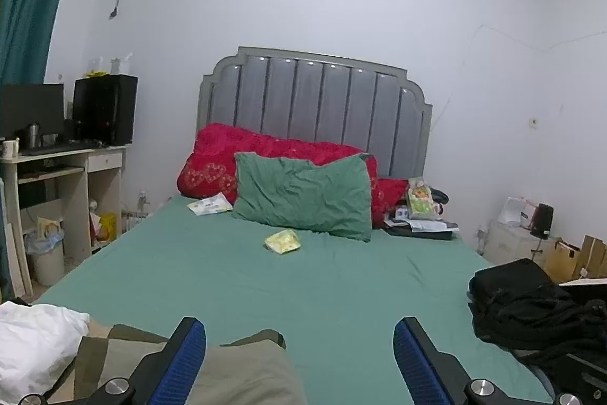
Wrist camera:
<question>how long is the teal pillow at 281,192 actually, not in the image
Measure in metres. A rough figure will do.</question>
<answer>0.61 m</answer>
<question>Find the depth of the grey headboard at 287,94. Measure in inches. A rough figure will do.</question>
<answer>74 in</answer>
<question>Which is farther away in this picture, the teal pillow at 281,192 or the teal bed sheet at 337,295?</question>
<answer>the teal pillow</answer>
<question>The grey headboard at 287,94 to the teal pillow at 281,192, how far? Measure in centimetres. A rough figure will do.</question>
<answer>80 cm</answer>
